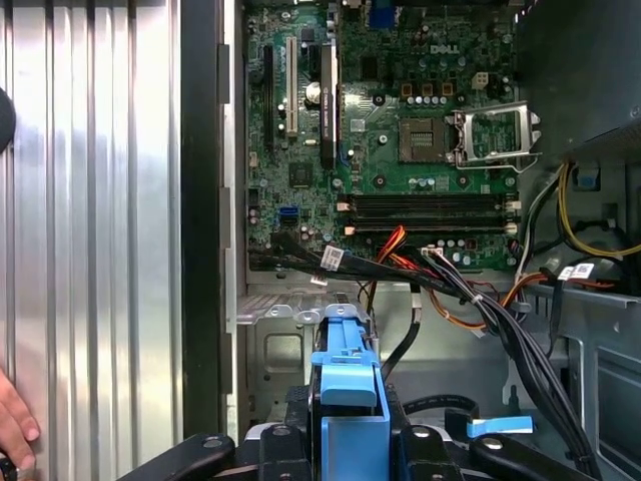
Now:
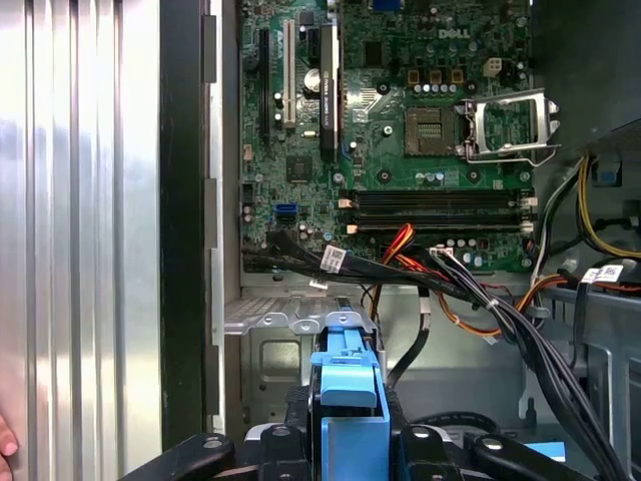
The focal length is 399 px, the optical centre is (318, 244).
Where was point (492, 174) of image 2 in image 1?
[480, 180]
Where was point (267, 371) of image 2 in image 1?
[272, 362]
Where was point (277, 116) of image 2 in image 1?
[281, 126]
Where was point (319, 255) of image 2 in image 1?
[320, 254]
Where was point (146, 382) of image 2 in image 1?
[158, 373]
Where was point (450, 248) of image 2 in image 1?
[440, 247]
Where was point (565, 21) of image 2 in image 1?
[545, 40]
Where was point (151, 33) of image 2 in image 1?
[163, 48]
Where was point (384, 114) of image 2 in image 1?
[379, 124]
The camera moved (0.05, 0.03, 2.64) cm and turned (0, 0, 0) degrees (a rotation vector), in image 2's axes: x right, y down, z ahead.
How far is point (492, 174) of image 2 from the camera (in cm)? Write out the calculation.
In image 1: (480, 180)
Lens distortion: small
Without the rotation = (480, 180) rotated by (0, 0, 0) degrees = (480, 180)
Parallax in x = 480 - 492 = -12 px
Pixels from centre = 480 - 318 = 162 px
Depth = (focal length * move right - pixels from centre * move ahead) / parallax = (399 * 0.05 - 162 * 2.64) / (-12) = (19.95 - 427.68) / (-12) = -407.73 / (-12) = 34.0 cm
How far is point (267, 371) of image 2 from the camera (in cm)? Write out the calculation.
In image 1: (272, 362)
Lens distortion: small
Without the rotation = (272, 362) rotated by (0, 0, 0) degrees = (272, 362)
Parallax in y = 362 - 371 = -9 px, too small to triangulate
Depth by eye: about 34.3 cm
